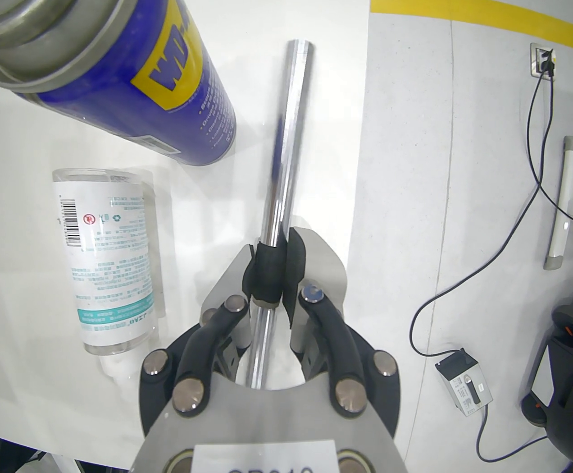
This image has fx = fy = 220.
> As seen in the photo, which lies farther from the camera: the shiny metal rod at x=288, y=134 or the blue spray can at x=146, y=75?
the shiny metal rod
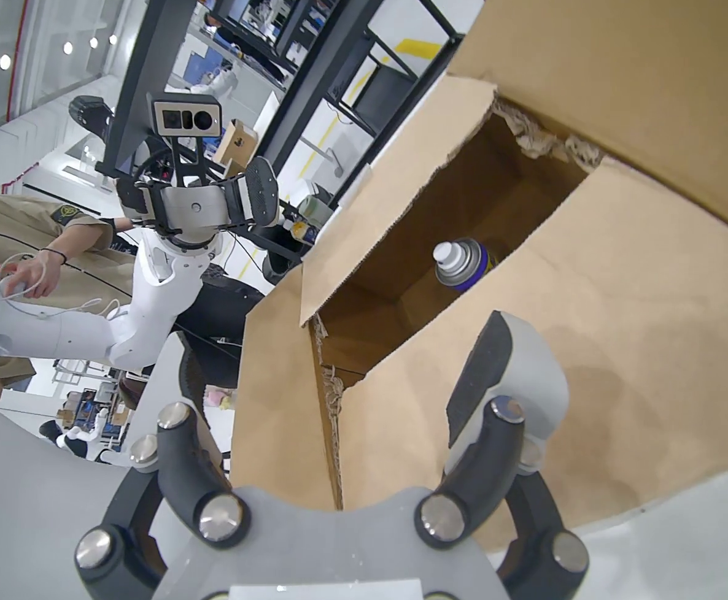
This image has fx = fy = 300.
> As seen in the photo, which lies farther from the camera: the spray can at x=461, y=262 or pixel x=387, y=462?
the spray can at x=461, y=262
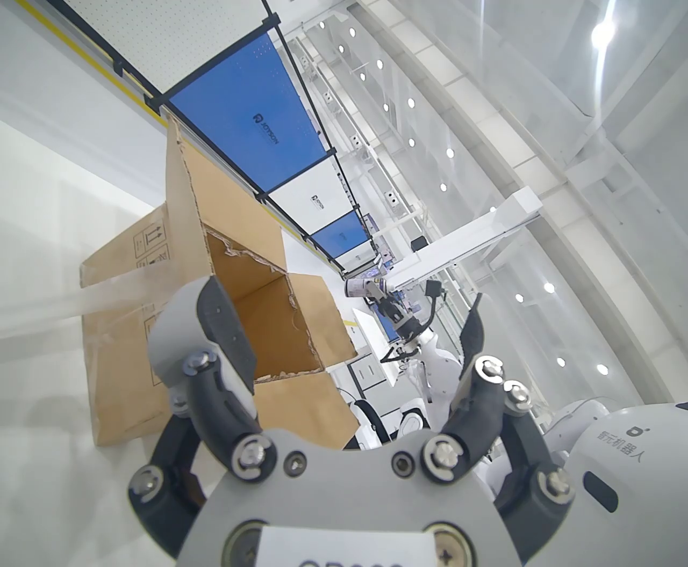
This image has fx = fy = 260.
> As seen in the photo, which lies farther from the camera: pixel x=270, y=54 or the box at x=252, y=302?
pixel x=270, y=54
